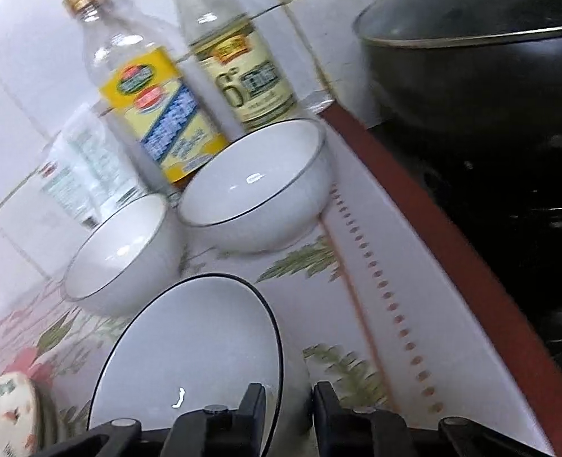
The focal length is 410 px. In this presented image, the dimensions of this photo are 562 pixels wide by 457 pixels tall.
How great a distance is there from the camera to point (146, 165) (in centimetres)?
46.3

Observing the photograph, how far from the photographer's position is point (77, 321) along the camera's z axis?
0.393 metres

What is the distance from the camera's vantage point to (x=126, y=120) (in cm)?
38.7

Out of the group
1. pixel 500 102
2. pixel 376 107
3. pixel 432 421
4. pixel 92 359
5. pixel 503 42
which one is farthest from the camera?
pixel 376 107

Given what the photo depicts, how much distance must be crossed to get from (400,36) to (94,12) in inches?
11.09

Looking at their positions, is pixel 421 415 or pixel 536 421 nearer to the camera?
pixel 536 421

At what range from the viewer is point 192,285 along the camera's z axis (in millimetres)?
174

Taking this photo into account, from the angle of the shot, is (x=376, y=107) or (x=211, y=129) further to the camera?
(x=376, y=107)

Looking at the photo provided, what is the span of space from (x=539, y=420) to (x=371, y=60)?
256 mm

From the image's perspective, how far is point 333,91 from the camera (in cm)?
46.6

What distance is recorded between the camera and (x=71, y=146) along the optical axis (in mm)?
422

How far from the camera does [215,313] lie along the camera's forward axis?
0.174 meters

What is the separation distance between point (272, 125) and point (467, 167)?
0.154 metres

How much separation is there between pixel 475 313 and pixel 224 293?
0.124m

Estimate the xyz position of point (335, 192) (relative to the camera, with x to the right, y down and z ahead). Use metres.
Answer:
(0.043, -0.029, 0.331)

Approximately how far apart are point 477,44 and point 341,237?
6.18 inches

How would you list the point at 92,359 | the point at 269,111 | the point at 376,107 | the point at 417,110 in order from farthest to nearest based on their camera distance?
the point at 376,107 → the point at 269,111 → the point at 92,359 → the point at 417,110

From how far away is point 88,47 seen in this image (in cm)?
35.8

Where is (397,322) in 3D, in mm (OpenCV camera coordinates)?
(63, 49, 213)

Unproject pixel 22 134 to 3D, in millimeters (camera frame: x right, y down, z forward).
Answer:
(-304, -124, 421)

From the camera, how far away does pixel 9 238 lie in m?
0.489

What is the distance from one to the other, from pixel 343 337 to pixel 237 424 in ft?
0.453
